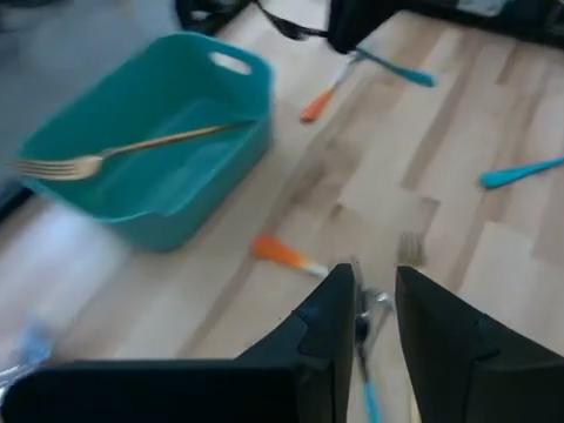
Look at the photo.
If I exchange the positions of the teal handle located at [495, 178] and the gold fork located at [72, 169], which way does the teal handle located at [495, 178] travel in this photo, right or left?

Left

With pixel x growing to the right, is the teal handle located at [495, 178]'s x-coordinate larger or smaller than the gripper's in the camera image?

Larger

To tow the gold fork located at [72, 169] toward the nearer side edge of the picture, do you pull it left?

Yes

